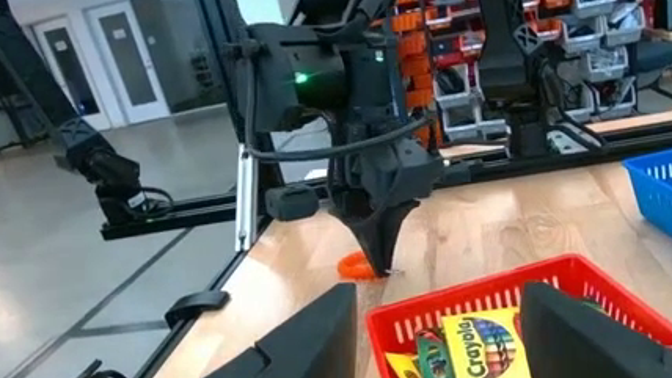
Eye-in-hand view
camera to the surface at (151, 68) distance pls

The surface at (151, 68) sits about 192.6 inches away.

camera to the surface at (391, 201) distance pls

The surface at (391, 201) sits about 16.0 inches away.

camera to the surface at (474, 174) distance pls

The surface at (474, 174) sits about 25.7 inches away.

camera to the surface at (120, 217) distance pls

The surface at (120, 217) sits about 31.0 inches away.

camera to the surface at (586, 242) distance pls

The surface at (586, 242) sits about 17.7 inches away.

camera to the surface at (650, 138) distance pls

The surface at (650, 138) sits about 23.7 inches away.

How far from the camera would you say the surface at (32, 323) is?

I'd estimate 99.8 inches.

